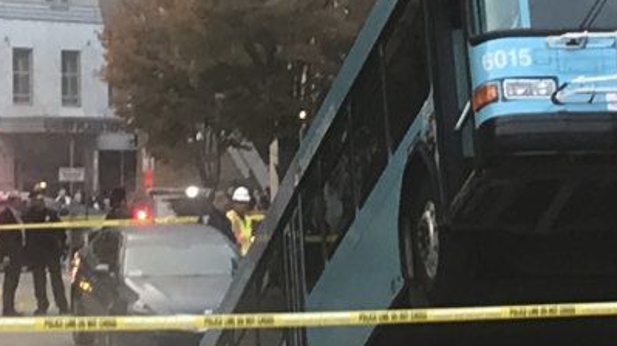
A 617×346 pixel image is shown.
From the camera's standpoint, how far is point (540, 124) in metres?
11.9

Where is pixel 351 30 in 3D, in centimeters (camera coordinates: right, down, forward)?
(110, -363, 4998)

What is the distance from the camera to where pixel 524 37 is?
12144mm

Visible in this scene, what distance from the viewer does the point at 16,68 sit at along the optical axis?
79.7 meters

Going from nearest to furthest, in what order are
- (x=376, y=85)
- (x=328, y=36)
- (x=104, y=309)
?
(x=376, y=85)
(x=104, y=309)
(x=328, y=36)

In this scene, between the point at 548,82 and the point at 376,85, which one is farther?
the point at 376,85

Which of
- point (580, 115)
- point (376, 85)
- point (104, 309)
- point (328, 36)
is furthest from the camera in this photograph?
point (328, 36)

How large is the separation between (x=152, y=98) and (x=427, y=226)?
4253 centimetres

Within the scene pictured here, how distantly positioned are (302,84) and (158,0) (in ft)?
21.6

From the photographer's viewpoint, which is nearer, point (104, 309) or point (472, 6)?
point (472, 6)

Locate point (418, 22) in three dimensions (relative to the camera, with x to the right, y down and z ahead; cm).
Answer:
(75, -103, 1340)

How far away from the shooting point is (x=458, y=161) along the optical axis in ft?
41.2

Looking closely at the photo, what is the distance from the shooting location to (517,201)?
12.6 m

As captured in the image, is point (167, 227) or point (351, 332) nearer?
point (351, 332)

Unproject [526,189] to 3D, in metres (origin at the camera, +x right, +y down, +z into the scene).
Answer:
(1.38, 0.10, 12.43)

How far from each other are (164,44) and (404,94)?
42.5 metres

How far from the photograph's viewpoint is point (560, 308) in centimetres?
1312

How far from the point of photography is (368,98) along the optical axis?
47.8 ft

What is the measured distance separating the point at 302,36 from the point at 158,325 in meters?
38.2

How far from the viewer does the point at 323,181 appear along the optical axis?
15707 millimetres

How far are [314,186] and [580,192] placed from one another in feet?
12.3

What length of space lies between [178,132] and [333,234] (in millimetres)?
40043

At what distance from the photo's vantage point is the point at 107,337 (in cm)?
2255
